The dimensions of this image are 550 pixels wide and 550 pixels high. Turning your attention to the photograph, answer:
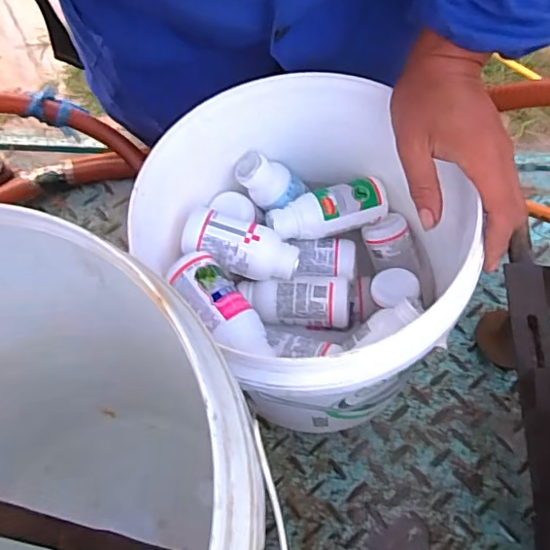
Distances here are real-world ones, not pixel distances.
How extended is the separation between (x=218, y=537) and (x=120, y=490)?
16.52 inches

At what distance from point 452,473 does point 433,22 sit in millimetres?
438

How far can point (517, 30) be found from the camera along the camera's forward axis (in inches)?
15.25

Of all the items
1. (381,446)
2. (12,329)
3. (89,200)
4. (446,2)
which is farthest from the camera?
(89,200)

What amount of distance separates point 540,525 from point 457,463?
140 mm

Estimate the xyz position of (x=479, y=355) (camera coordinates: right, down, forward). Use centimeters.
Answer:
(23.8, 9.3, 62.9)

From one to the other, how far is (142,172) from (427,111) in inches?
8.86

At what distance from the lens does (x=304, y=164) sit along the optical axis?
22.04 inches

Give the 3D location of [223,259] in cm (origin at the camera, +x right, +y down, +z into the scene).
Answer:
(-4.5, -1.3, 48.2)

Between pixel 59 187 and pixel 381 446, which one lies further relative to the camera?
pixel 59 187

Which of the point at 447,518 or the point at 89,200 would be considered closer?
the point at 447,518

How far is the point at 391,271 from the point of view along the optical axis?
1.724 feet

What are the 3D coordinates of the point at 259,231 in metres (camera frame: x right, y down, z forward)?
(-0.014, -0.039, 0.488)

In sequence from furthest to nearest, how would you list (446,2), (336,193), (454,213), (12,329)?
(336,193)
(454,213)
(12,329)
(446,2)

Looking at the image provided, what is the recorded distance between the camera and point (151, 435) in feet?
1.970

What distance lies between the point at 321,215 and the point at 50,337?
26.2cm

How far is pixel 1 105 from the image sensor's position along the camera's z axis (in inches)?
26.89

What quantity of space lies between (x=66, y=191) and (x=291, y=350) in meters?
0.493

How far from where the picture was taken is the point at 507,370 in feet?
2.029

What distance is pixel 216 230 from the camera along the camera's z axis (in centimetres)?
47.9

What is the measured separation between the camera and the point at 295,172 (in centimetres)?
56.3

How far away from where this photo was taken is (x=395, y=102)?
42.2 centimetres

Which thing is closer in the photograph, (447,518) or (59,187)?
(447,518)
